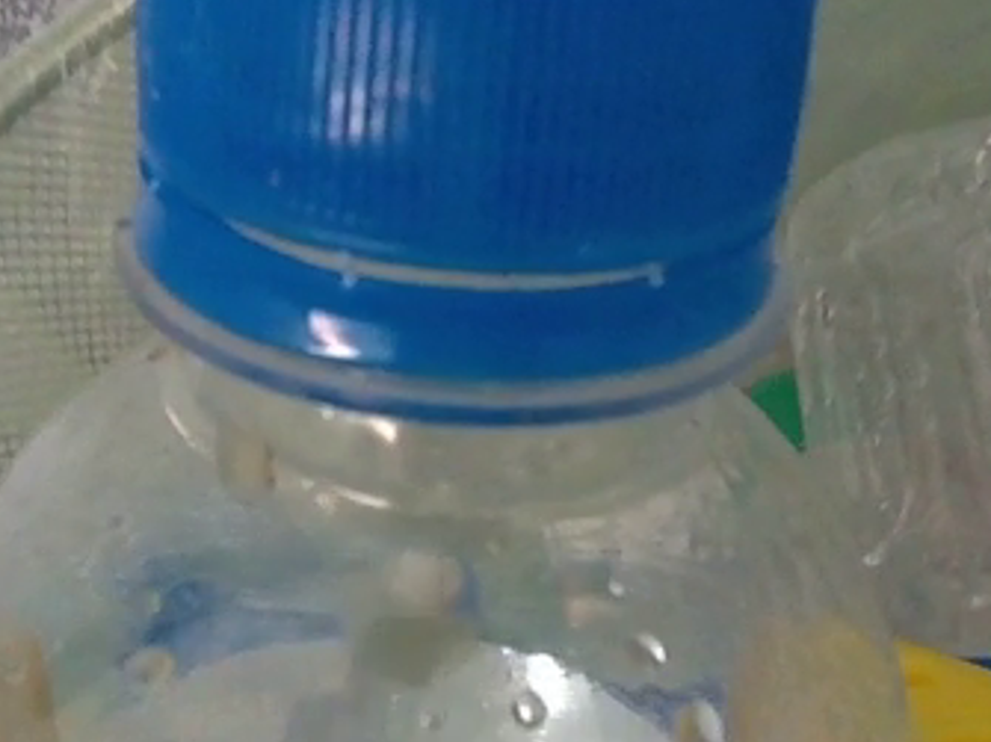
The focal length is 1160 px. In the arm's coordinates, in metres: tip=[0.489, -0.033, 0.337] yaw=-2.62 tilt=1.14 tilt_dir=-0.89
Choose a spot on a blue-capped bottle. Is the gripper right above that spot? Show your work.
Blue-capped bottle: pixel (433, 512)
Going straight down, the gripper lands at: (389, 683)
Offset right in the image ≈ 0.011 m
Offset up in the image ≈ 0.003 m
Image right, in the arm's axes = (cos(yaw), sin(yaw)) = (cos(-2.62), sin(-2.62)) = (-0.867, -0.498)
Image up, in the arm's axes = (-sin(yaw), cos(yaw)) = (0.498, -0.867)
Move = offset right × image right + offset up × image up = 0.011 × (-0.867, -0.498) + 0.003 × (0.498, -0.867) = (-0.008, -0.008) m
Goal = tip + move = (0.489, -0.033) + (-0.008, -0.008) = (0.481, -0.041) m
Length of the move = √((-0.008)² + (-0.008)²) = 0.011 m
Lined up (within 0.02 m)? 0.011 < 0.02, so yes
